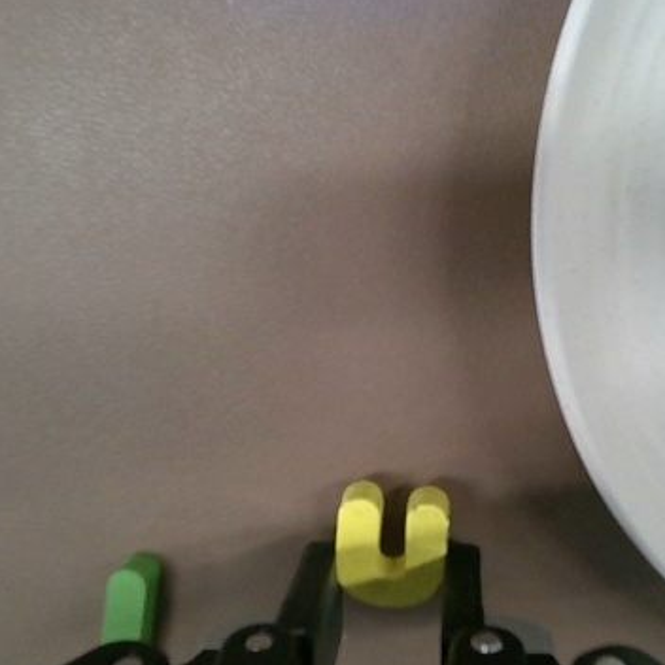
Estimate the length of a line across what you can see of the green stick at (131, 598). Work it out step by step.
Physical size ≈ 1.3 cm
Endpoints: (106, 595), (165, 602)
Size in pixels = √((165 − 106)² + (602 − 595)²) = 59 px
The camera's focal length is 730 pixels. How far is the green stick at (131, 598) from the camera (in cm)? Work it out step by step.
Depth = focal length × physical size / size in pixels = 730 × 1.3 / 59 = 16.1 cm
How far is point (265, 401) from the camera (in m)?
0.16
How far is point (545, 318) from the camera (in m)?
0.12
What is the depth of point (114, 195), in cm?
14.7
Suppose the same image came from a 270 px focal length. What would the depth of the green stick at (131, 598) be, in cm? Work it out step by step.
Depth = focal length × physical size / size in pixels = 270 × 1.3 / 59 = 5.9 cm
